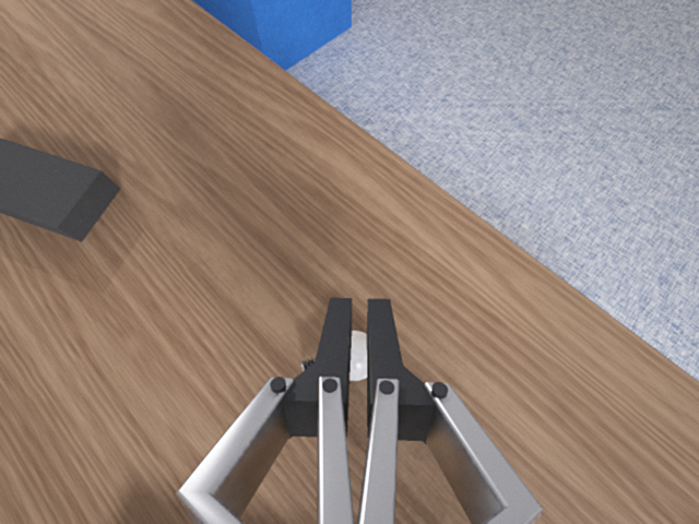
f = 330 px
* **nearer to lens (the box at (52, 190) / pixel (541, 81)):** The box at (52, 190)
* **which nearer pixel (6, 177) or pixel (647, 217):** Pixel (6, 177)
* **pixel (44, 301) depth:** 186 mm
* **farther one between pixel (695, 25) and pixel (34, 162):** Pixel (695, 25)
